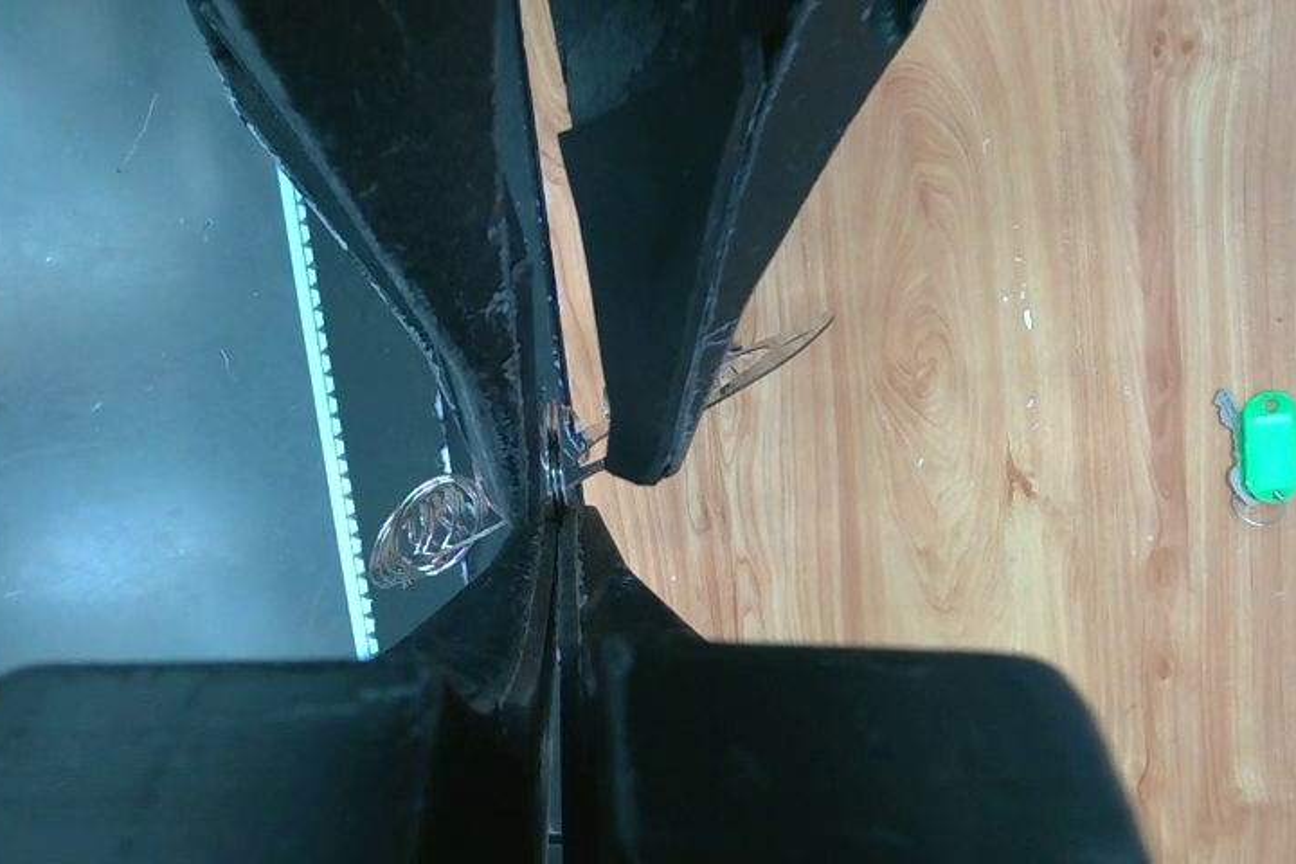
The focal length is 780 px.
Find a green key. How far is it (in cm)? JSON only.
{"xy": [1273, 418], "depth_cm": 33.1}
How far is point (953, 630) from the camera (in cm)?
36.8
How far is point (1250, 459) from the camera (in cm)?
33.3
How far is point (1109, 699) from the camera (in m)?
0.36
